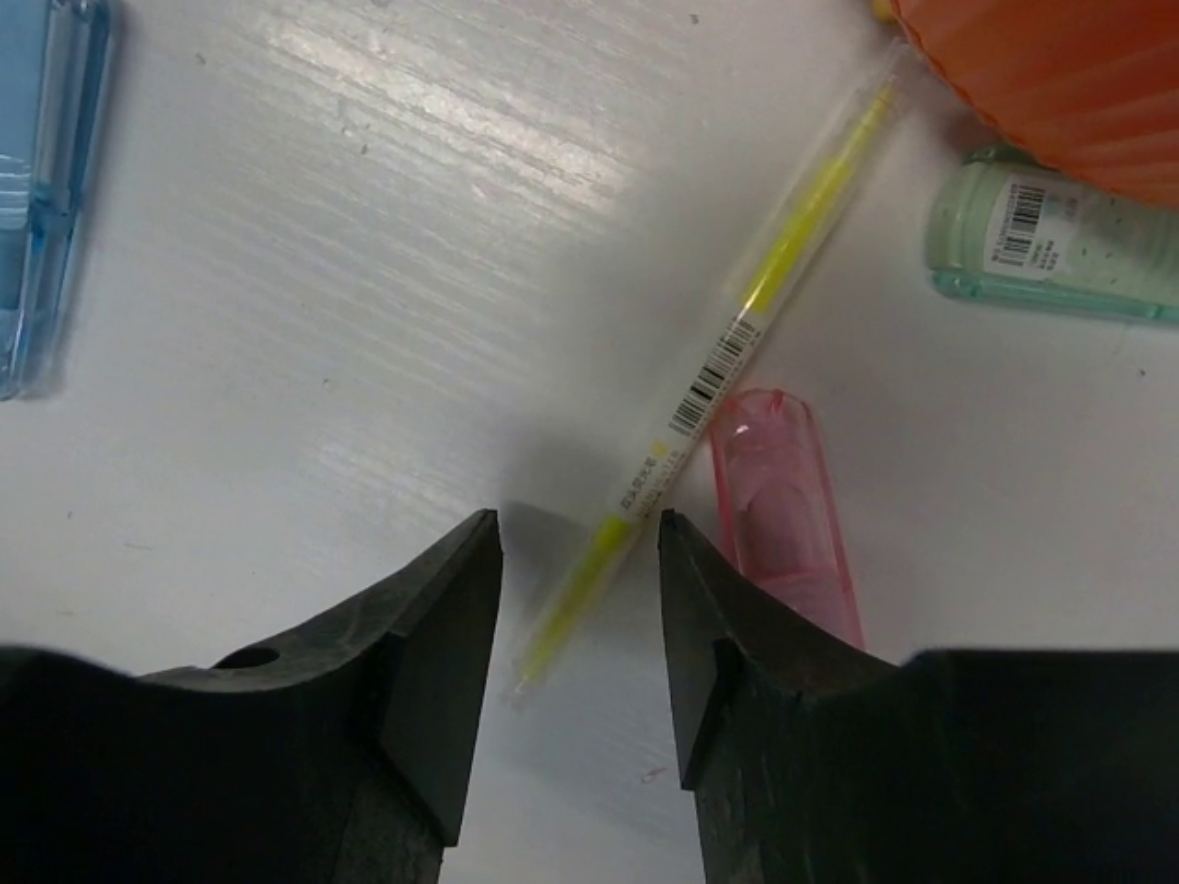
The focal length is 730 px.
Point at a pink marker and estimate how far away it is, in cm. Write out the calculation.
Pixel: (793, 516)
Endpoints: (721, 538), (836, 512)
Size in pixels = sqrt((836 - 721)**2 + (538 - 512)**2) = 118 px
Physical size ~ 2.4 cm
Depth = focal length * physical size / size in pixels = 730 * 2.4 / 118 = 14.8 cm
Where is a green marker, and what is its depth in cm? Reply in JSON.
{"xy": [1050, 240], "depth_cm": 12.4}
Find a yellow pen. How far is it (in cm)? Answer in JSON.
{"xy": [737, 350], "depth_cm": 14.4}
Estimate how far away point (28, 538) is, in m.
0.16
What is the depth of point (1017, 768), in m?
0.03
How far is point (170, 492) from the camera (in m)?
0.16
